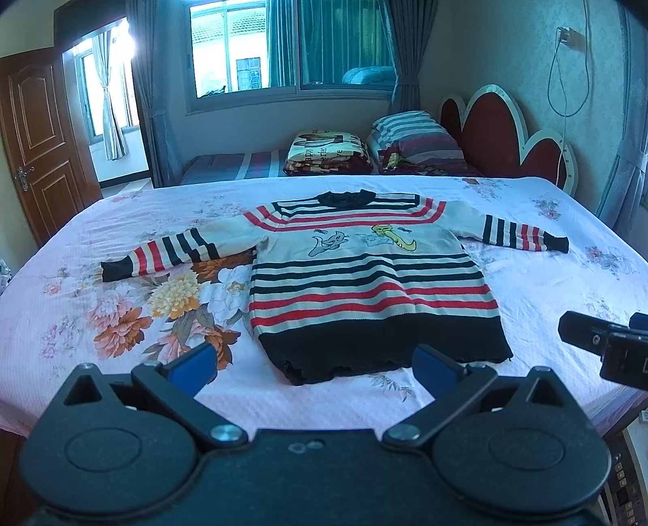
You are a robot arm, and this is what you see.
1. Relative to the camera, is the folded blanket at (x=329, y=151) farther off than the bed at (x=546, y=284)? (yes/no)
Yes.
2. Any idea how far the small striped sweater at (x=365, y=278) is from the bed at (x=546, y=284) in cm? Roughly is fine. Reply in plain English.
A string stretched from the small striped sweater at (x=365, y=278) to the bed at (x=546, y=284) would measure 41 centimeters.
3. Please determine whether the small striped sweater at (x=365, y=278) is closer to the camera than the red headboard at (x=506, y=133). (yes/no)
Yes.
